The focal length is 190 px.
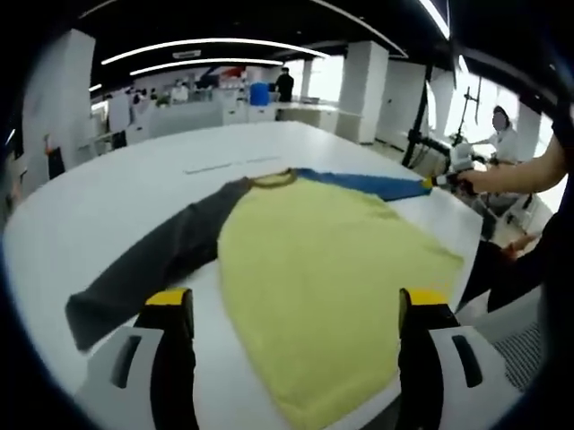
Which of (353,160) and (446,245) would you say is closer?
(446,245)

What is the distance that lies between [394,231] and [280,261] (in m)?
0.216

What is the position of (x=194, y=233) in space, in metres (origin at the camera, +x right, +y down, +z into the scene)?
(-0.156, 0.033, 0.266)

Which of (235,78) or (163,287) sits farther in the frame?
(235,78)

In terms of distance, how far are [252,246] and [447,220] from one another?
458 mm

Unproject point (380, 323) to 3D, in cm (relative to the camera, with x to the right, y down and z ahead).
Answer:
(10.0, 13.0, 17.7)

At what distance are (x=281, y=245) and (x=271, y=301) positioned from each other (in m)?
0.089

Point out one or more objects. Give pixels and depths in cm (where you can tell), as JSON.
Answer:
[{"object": "dark grey sleeve", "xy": [148, 269], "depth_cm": 20.0}, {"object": "long-sleeved shirt", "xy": [332, 269], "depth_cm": 24.3}, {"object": "blue sleeve", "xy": [359, 184], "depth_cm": 45.4}, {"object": "white table", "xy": [108, 202]}]

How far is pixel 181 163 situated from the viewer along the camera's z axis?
1.652 feet

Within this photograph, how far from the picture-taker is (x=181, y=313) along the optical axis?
0.068m

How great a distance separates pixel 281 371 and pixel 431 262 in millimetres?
282

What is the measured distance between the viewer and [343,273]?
23.8cm

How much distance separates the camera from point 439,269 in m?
0.240

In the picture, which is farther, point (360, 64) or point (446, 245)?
point (360, 64)

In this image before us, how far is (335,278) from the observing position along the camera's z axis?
231 millimetres

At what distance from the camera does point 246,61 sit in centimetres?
435.3

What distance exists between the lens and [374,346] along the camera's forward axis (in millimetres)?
154

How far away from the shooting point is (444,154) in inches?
24.49
